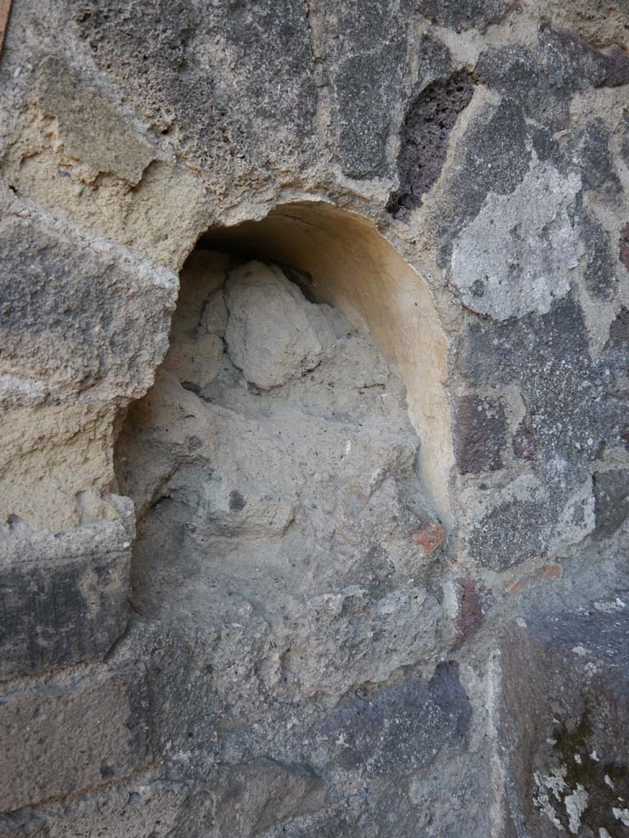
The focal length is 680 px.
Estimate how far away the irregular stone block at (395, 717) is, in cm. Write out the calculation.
Endpoints: (327, 751), (469, 702)
Physical size ≈ 20.5 cm
Apparent size = √((469 - 327)² + (751 - 702)²) = 150 px
Depth = focal length · physical size / apparent size = 680 · 20.5 / 150 = 92.9 cm
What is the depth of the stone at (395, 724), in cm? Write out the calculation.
Endpoints: (327, 751), (469, 702)
Physical size ≈ 20.5 cm
Apparent size = √((469 - 327)² + (751 - 702)²) = 150 px
Depth = focal length · physical size / apparent size = 680 · 20.5 / 150 = 92.9 cm
